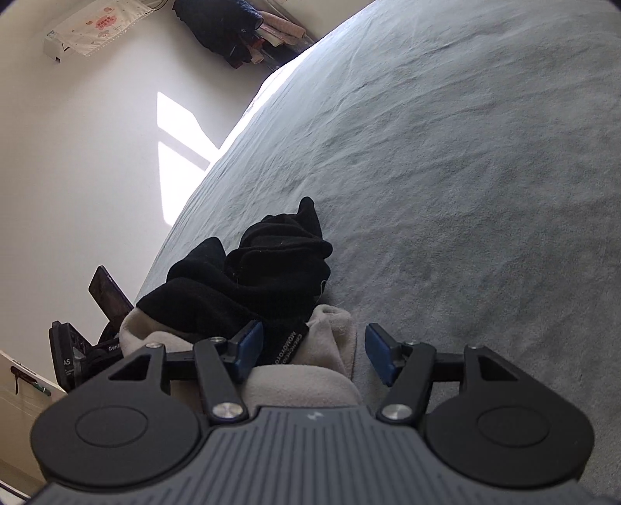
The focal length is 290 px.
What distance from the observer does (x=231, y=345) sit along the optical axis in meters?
0.095

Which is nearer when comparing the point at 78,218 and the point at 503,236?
the point at 503,236

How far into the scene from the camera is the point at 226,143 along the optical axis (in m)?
1.371

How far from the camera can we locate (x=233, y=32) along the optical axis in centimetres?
175.2

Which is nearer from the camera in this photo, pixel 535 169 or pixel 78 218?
pixel 535 169

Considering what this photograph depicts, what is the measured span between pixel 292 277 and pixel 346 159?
188 mm

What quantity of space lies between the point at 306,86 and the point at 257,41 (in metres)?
1.820

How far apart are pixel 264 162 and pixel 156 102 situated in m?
1.794

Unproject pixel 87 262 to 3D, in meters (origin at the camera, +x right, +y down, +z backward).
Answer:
(-1.313, 0.027, -1.308)

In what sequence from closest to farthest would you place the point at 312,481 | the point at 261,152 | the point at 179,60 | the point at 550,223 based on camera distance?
the point at 312,481 → the point at 550,223 → the point at 261,152 → the point at 179,60

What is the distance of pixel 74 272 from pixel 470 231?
71.92 inches

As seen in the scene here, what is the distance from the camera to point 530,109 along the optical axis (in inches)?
5.67

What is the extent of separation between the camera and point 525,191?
126 millimetres

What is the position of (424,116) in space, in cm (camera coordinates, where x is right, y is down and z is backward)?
(10.9, -13.8, -24.2)

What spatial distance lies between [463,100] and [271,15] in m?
2.513

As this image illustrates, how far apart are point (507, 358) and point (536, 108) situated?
0.175 m

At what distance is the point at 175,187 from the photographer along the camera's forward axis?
1.759 metres

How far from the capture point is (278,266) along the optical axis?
0.189m

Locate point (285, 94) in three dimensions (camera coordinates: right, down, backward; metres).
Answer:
(-0.096, -0.570, -0.894)

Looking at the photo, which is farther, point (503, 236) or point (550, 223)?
point (503, 236)

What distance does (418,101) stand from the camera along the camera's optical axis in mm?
262

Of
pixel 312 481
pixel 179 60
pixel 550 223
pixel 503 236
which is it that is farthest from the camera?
pixel 179 60

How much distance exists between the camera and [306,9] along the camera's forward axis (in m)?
1.786
